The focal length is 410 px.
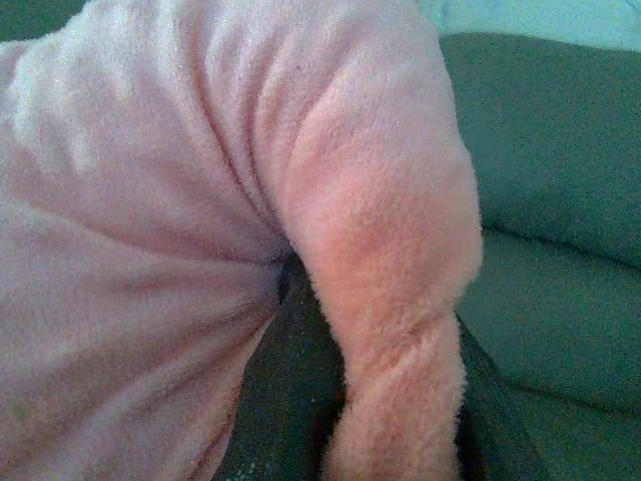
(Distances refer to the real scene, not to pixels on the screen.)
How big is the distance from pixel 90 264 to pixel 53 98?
42mm

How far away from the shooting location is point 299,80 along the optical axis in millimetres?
74

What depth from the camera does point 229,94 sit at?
84 mm

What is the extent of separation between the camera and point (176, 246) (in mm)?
90

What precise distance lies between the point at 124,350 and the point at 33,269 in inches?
0.91

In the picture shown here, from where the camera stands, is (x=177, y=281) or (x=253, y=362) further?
(x=177, y=281)

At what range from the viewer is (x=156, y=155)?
0.088 meters

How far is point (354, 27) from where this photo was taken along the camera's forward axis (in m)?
0.075

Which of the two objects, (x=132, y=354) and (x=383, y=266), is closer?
(x=383, y=266)

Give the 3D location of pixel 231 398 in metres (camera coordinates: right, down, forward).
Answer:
(-0.019, 0.034, 0.085)

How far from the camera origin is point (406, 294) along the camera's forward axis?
5.7 cm

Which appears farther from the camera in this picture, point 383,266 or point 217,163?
point 217,163

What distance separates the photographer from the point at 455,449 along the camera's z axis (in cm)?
5.6

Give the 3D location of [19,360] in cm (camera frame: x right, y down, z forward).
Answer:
(-5.2, 2.1, 6.9)

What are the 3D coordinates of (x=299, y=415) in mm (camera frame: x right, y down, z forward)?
(-3, 24, 55)

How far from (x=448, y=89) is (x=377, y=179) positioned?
0.094 ft

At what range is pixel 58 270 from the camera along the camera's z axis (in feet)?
0.257

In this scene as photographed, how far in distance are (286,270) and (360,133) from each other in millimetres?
42

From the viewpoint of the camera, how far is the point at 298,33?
0.254ft

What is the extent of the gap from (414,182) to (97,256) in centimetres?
6.5

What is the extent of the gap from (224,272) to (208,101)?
38 mm
